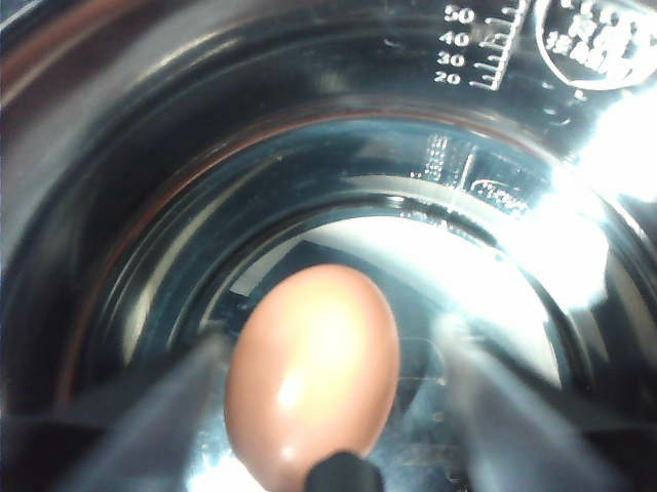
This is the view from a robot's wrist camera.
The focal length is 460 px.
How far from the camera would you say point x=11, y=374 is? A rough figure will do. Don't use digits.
One hundred eleven millimetres
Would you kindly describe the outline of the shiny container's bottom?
The bottom of the container is round.
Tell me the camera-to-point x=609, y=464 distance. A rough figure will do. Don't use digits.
Seventy-two millimetres
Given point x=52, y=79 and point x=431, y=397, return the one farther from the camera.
Point x=431, y=397
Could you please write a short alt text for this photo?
A brown egg at the bottom of a shiny metal container with measurement markings, seen from above.
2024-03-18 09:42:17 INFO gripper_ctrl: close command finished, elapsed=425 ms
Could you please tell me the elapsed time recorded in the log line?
The recorded elapsed time is 425 ms.
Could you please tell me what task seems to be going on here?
Picking up or placing an egg
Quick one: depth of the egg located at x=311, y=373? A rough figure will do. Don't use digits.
One hundred one millimetres
